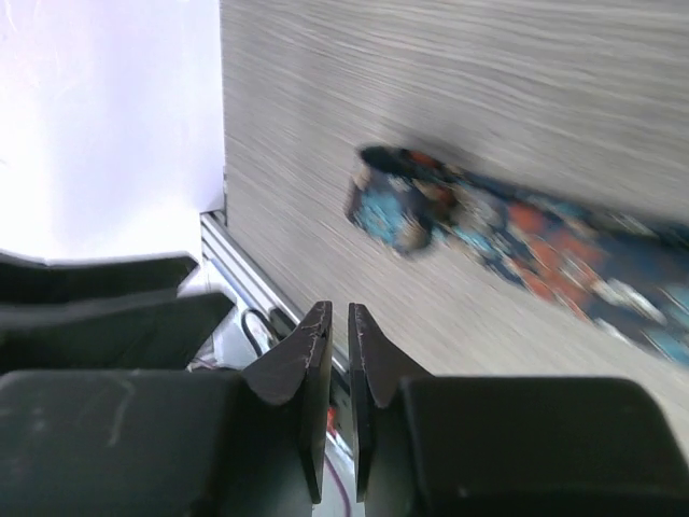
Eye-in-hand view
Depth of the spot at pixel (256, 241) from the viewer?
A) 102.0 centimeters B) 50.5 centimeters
B) 50.5 centimeters
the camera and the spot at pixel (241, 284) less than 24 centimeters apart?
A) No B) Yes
A) No
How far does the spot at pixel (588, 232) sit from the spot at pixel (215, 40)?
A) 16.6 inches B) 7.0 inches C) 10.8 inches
A) 16.6 inches
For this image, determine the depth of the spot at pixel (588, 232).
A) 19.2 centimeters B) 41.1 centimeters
A) 19.2 centimeters
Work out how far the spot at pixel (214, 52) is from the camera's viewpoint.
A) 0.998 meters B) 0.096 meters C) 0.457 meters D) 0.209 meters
C) 0.457 meters
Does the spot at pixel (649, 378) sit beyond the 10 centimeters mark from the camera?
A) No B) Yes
B) Yes
